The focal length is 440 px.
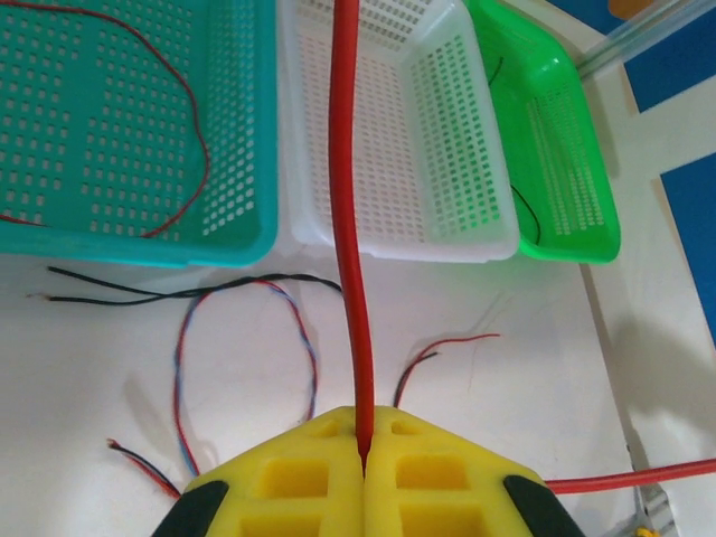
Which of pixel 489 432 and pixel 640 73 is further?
pixel 640 73

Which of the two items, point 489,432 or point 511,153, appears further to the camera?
point 511,153

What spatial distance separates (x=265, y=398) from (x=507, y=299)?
1.209ft

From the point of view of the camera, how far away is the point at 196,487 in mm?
62

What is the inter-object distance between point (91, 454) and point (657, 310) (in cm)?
78.7

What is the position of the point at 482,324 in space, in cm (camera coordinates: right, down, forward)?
(15.9, 7.3, 56.4)

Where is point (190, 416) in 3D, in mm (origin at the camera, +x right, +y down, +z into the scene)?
(-134, 119, 350)

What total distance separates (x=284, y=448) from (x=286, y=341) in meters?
0.344

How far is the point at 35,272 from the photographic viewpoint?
31.8 cm

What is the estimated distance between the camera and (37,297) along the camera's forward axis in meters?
0.315

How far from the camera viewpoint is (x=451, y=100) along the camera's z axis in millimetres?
545

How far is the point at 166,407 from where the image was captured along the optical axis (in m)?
0.342

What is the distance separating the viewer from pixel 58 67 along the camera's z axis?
36.3cm

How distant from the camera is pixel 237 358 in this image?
0.383 m

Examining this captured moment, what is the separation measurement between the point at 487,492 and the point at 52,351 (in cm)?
34.6

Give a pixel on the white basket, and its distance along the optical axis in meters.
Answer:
(403, 248), 0.380 meters

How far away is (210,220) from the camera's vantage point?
1.219 ft
